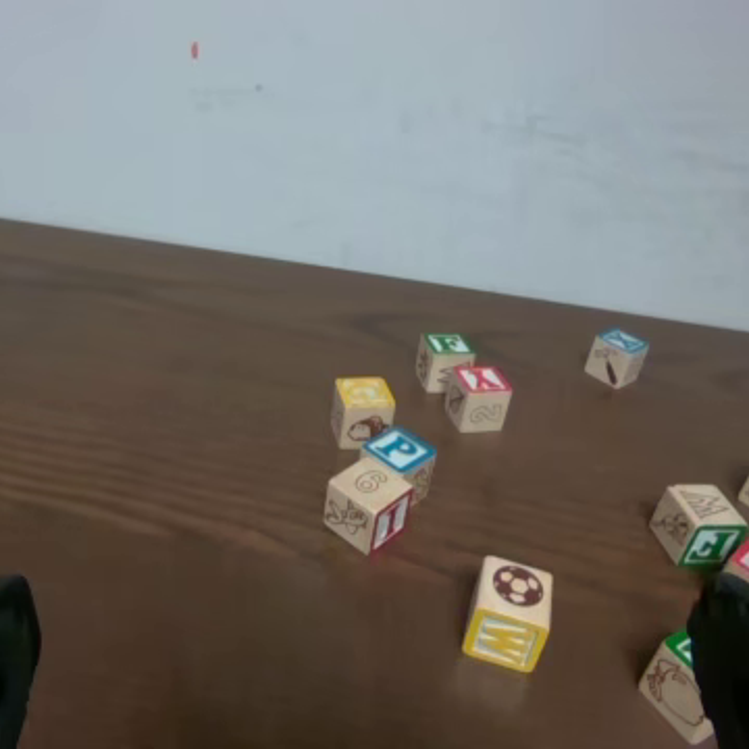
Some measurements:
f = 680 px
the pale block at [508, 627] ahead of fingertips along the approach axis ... 12.7 cm
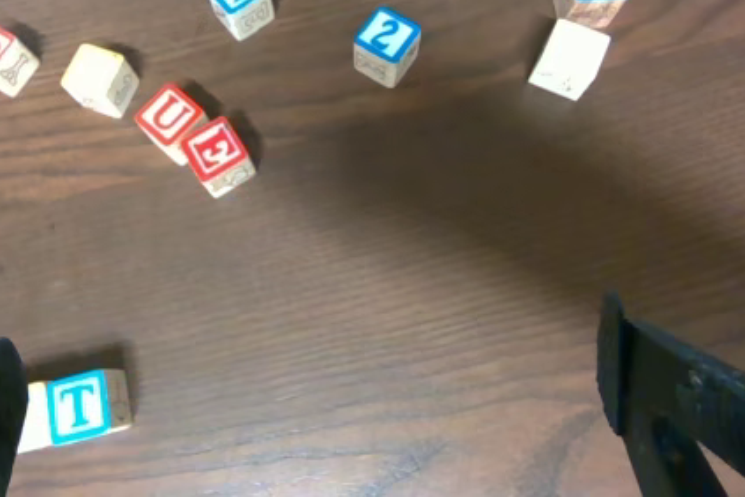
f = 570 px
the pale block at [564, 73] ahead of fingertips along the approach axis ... 24.6 cm
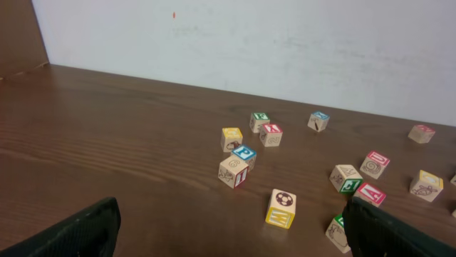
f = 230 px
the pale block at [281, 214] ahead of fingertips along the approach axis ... 12.9 cm
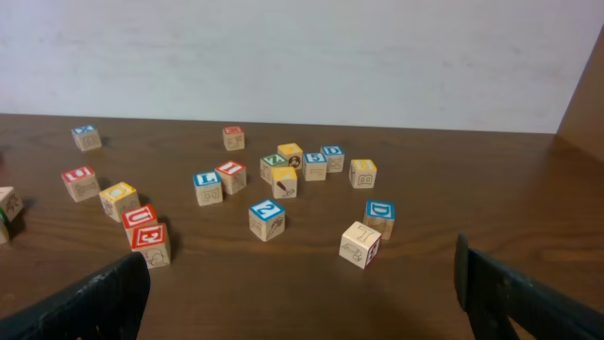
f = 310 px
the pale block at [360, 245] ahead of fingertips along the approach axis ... 17.3 cm
